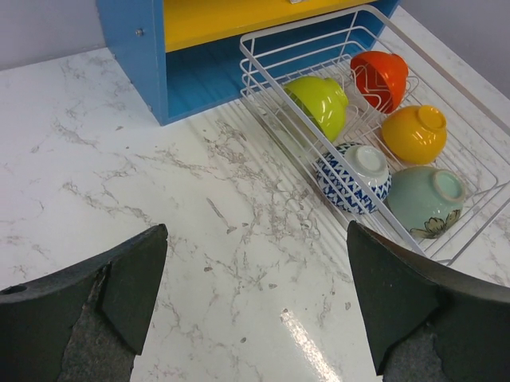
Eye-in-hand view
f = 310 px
Prompt: Find the distance between the pale mint bowl located at (427, 195) and the camera. Report lengths in centimeters. Roughly is fine. Number only.
Response: 44

Prompt: Looking at this photo, is the lime-green bowl located at (319, 95) or the orange-yellow bowl located at (415, 134) farther from where the picture was taken?
Response: orange-yellow bowl

Prompt: Need depth of the blue-white patterned bowl located at (367, 159) from the camera. Report lengths in centimeters. Roughly is fine. Number only.
Response: 43

